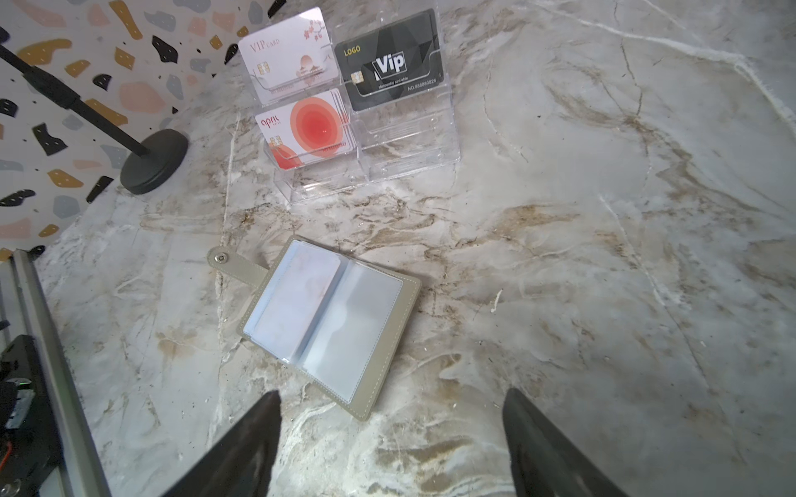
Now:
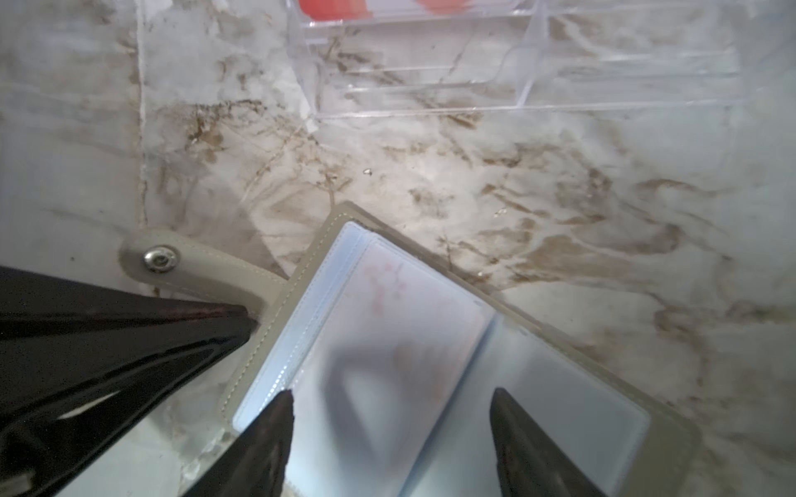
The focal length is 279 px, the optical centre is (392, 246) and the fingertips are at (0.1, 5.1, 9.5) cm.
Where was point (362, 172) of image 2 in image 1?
[307, 220]
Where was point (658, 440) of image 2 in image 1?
[404, 290]
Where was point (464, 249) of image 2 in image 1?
[345, 242]
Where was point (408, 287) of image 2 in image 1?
[312, 257]
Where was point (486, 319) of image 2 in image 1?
[342, 262]
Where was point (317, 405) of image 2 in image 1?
[275, 312]
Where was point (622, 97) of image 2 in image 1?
[410, 169]
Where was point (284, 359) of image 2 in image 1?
[264, 299]
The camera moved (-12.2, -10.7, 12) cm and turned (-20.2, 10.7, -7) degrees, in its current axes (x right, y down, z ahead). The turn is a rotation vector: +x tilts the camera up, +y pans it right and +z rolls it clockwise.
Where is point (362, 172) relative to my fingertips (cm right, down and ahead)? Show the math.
Match in image 1: (307, 220)
Lens distortion: small
Corrected for the turn = (307, 220) rotated by (20.2, -10.7, 7) degrees = (243, 89)
Disparity in x = 243 - 362 = -119 px
Pixels from centre = 243 - 392 = -149 px
Depth = (focal length * move right - pixels from centre * move ahead) / disparity = (279 * (-12.2) - (-149) * 12) / (-119) = (-3403.8 - (-1788)) / (-119) = -1615.8 / (-119) = 13.6 cm
Right of the camera: about -1.4 cm
Down from the camera: about -3.4 cm
Offset = (right, down, depth) - fingertips = (-1.4, -3.4, 13.6) - (0.1, 5.1, 9.5) = (-1.5, -8.5, 4.1) cm
Would closing now pinch that exact spot? no
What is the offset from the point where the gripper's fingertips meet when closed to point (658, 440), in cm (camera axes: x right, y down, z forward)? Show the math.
Match in image 1: (404, 290)
Lens distortion: small
Corrected for the turn = (404, 290) rotated by (20.2, -10.7, 7) degrees = (352, 188)
Disparity in x = 352 - 658 = -306 px
Pixels from centre = 352 - 392 = -40 px
Depth = (focal length * move right - pixels from centre * move ahead) / disparity = (279 * (-12.2) - (-40) * 12) / (-306) = (-3403.8 - (-480)) / (-306) = -2923.8 / (-306) = 9.6 cm
Right of the camera: about 9.2 cm
Down from the camera: about 6.2 cm
Offset = (right, down, depth) - fingertips = (9.2, 6.2, 9.6) - (0.1, 5.1, 9.5) = (9.1, 1.1, 0.1) cm
Would closing now pinch that exact spot? no
